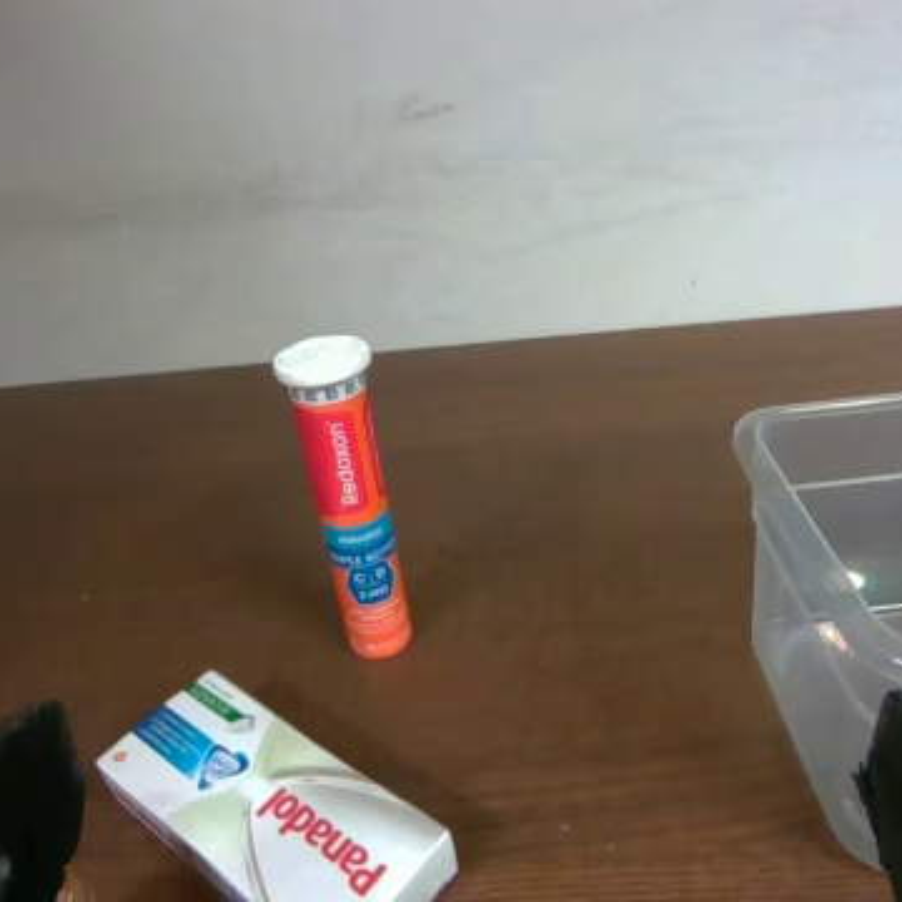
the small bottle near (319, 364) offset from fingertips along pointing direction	8 inches
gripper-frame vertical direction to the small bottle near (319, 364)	down
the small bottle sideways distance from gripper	2 inches to the left
